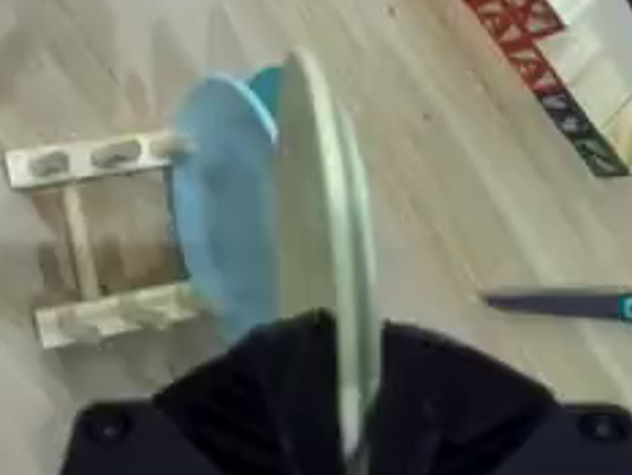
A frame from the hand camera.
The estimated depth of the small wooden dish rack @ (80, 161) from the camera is 0.42 m.
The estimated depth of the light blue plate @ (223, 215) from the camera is 0.41 m.
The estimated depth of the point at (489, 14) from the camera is 0.50 m.
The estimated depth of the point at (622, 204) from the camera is 0.54 m.
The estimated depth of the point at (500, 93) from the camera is 0.51 m.
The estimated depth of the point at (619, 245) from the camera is 0.54 m.
